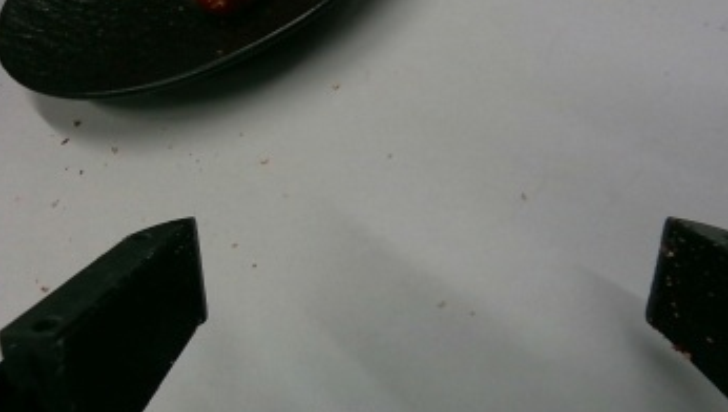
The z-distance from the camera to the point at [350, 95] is 16.8 cm.
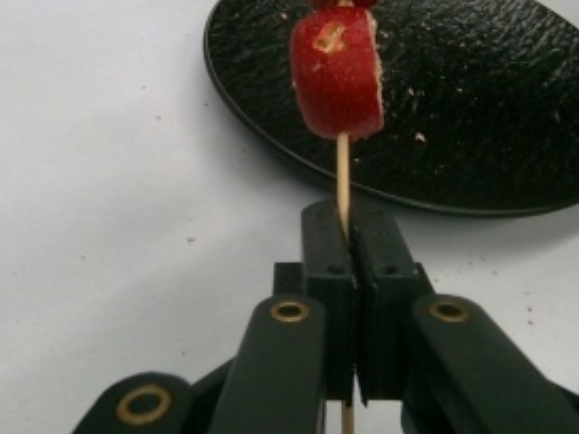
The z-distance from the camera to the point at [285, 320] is 6.9 cm.
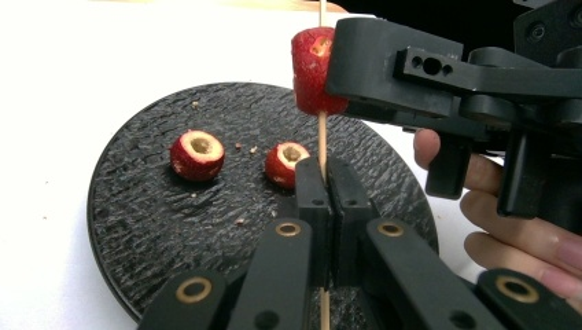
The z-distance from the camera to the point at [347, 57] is 9.0 cm.
